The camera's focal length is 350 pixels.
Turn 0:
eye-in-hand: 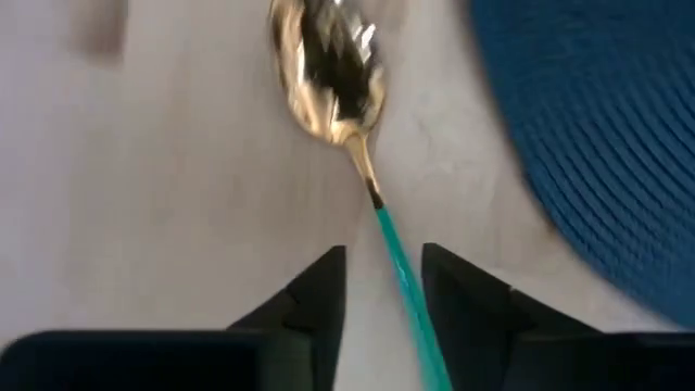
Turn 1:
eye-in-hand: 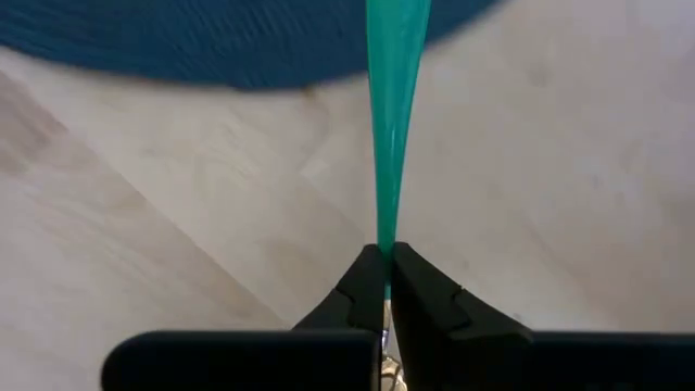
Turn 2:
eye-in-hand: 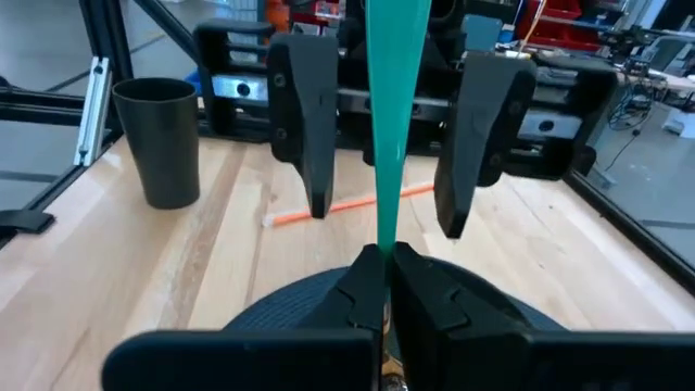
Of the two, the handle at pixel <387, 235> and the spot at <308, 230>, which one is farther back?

spot at <308, 230>

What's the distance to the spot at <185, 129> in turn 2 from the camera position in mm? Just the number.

357

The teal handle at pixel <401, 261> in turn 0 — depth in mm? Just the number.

134

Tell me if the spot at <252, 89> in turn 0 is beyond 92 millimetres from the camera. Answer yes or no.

yes

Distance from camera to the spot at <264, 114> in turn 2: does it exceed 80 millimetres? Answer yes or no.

yes

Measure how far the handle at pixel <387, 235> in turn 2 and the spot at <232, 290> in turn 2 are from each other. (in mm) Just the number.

260

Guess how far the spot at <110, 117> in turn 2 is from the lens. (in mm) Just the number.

498

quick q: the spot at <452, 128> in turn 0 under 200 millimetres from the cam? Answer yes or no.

yes

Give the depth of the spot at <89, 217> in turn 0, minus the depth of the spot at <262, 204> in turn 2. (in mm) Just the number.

-301

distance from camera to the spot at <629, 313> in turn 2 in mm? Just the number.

364

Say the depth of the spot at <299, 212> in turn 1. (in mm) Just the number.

145

